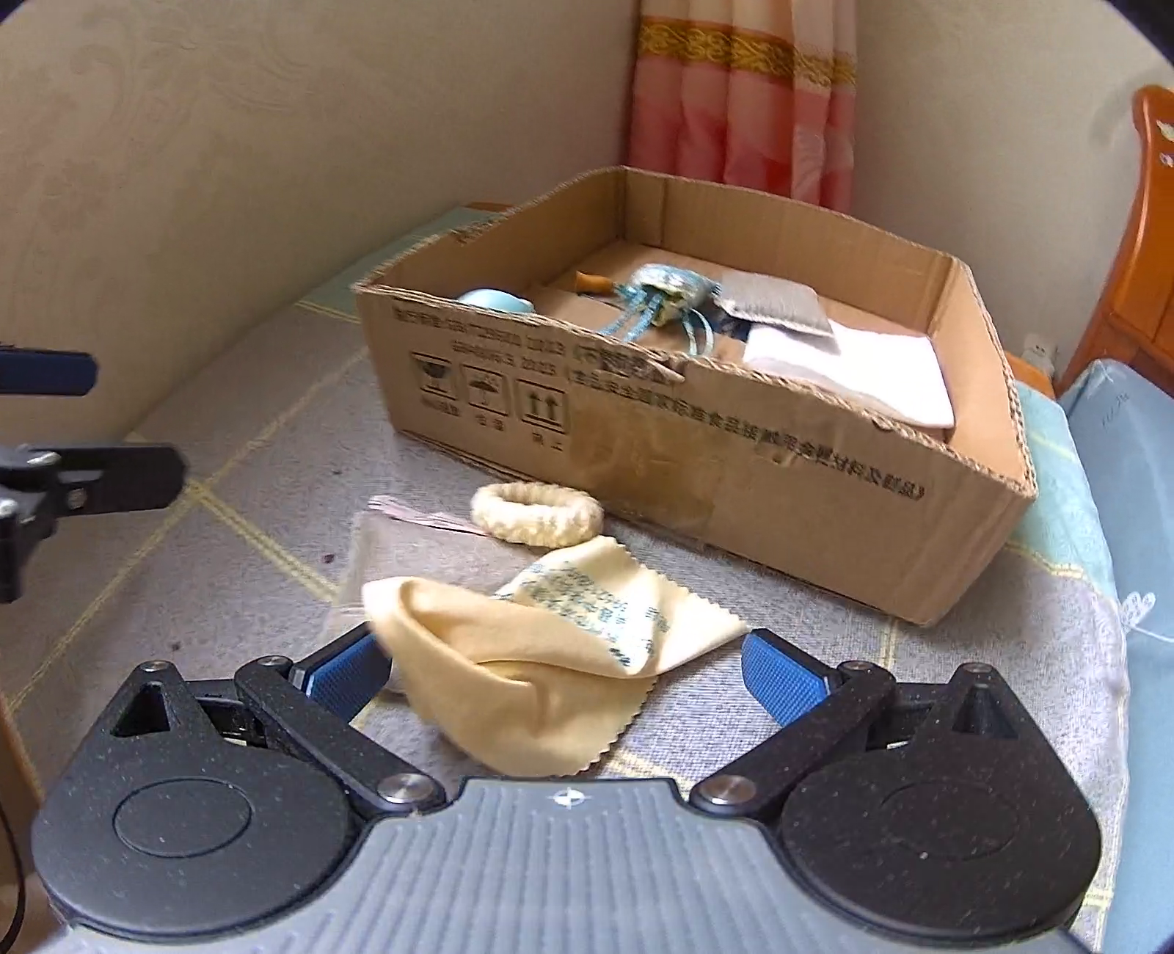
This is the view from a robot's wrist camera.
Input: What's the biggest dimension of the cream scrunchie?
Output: 1.8 in
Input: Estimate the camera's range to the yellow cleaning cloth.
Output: 5.8 in
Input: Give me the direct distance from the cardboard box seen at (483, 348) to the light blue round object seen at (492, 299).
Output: 1.9 in
